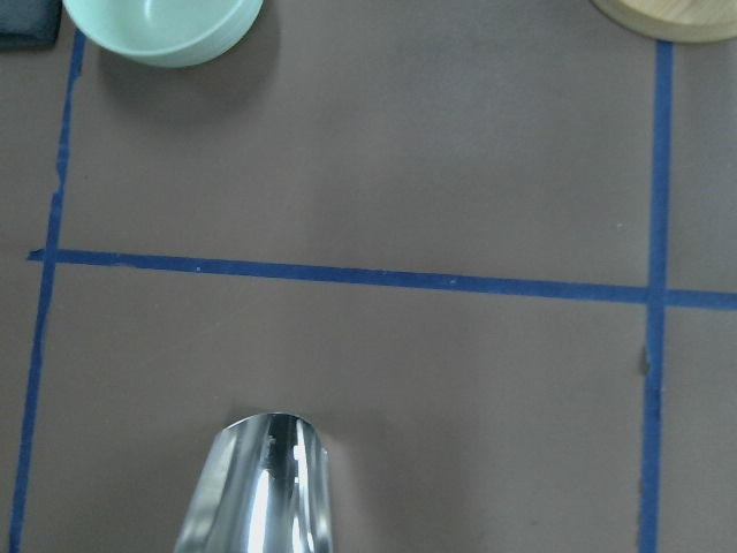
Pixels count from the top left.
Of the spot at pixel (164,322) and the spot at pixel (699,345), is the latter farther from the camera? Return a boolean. false
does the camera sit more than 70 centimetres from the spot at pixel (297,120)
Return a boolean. false
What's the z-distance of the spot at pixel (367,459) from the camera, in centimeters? around 33.2 centimetres
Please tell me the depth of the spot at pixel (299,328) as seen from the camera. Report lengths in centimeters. around 34.6 centimetres
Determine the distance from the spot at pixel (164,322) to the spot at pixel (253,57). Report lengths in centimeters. around 19.1 centimetres
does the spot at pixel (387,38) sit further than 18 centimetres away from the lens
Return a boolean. true
